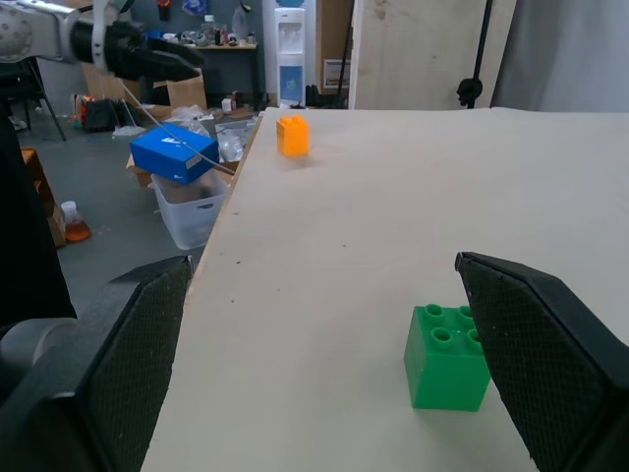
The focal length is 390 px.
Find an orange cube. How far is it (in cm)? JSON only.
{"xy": [291, 128], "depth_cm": 46.1}
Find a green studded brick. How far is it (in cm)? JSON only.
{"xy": [444, 359], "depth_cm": 16.5}
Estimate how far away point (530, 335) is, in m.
0.073
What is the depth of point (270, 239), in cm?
31.2
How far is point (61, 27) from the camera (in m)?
0.420
